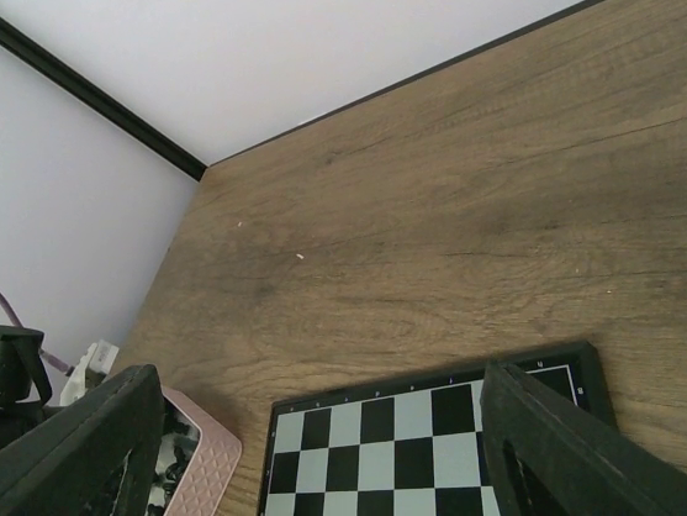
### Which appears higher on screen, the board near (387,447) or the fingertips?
The fingertips are higher in the picture.

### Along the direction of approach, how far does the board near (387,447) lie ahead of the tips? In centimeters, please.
The remaining forward travel before the fingers are even with the board is 17.2 centimeters.

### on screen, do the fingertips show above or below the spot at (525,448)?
The fingertips appear above the spot at (525,448) in the photo.

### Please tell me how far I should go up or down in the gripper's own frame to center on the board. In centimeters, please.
In gripper coordinates, the vertical delta from the gripper's pointing axis to the board is 22.3 centimeters down.

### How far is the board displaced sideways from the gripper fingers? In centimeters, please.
The lateral shift required before the jaws line up with the board is 5.0 centimeters right.

